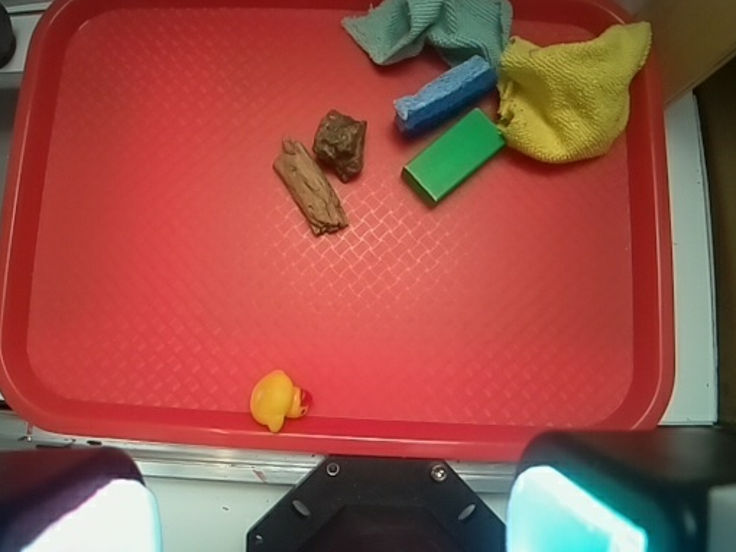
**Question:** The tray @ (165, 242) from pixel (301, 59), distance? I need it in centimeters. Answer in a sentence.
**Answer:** The segment joining the tray @ (165, 242) and pixel (301, 59) has a length of 15.1 cm.

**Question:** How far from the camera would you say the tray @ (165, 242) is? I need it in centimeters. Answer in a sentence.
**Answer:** Looking through the camera, the tray @ (165, 242) is about 29.2 cm away.

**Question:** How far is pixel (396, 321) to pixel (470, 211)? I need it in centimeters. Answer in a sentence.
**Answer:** The 3D distance between pixel (396, 321) and pixel (470, 211) comes to 8.4 cm.

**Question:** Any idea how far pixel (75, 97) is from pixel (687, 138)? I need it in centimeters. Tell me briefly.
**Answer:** Straight-line distance, pixel (75, 97) to pixel (687, 138): 42.1 cm.

